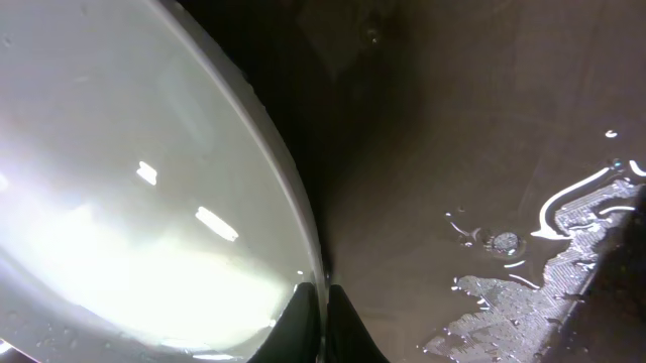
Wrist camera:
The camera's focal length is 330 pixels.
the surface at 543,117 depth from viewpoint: 7 centimetres.
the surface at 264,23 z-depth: 7 centimetres.
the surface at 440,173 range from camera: 8 centimetres.
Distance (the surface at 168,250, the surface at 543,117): 12 centimetres.
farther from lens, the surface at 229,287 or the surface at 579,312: The surface at 229,287.
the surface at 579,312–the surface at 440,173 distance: 5 centimetres.
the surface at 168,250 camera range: 11 centimetres.
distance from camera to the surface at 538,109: 7 centimetres.
